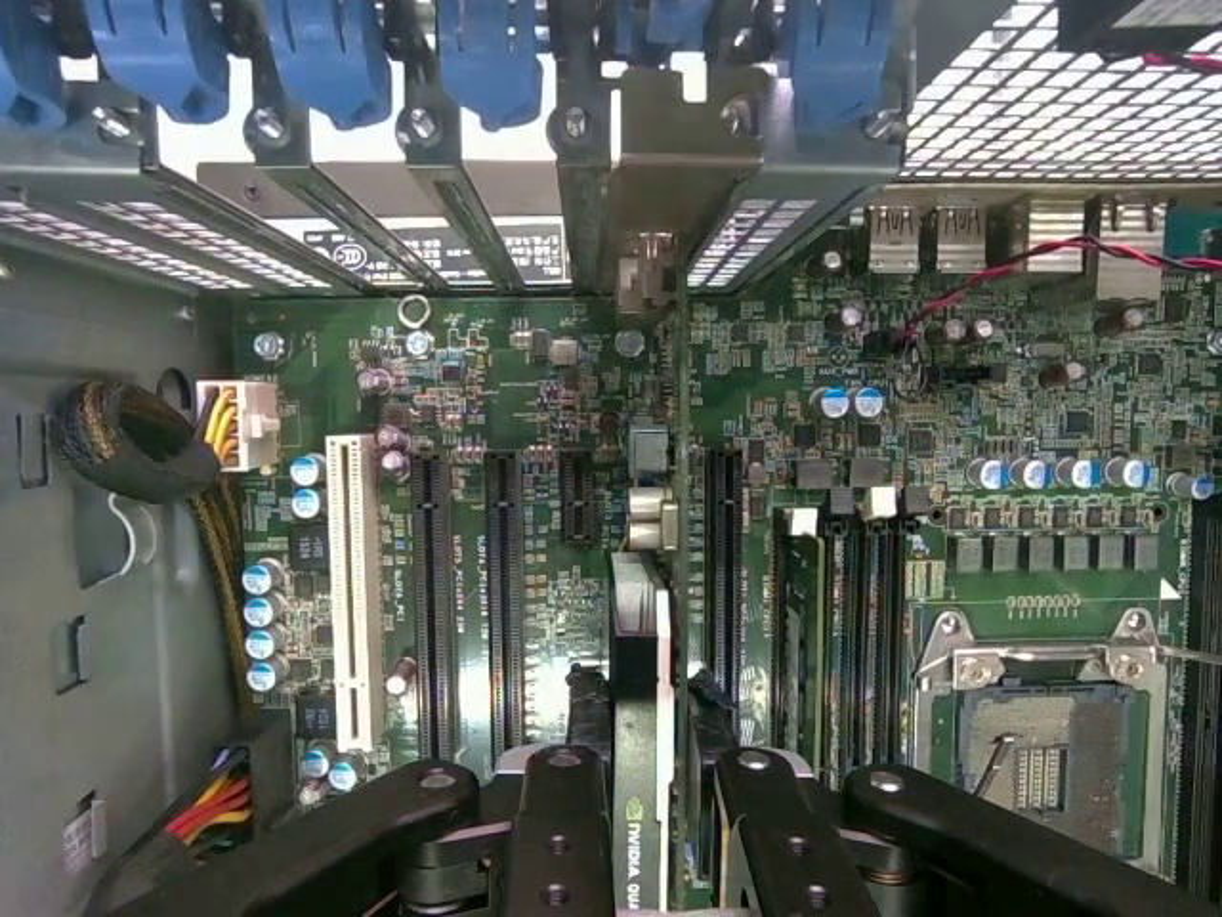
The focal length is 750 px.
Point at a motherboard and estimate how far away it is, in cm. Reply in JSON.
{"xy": [913, 545], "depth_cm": 21.5}
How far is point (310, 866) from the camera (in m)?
0.079
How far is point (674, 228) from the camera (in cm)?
13.7
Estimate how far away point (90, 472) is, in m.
0.146
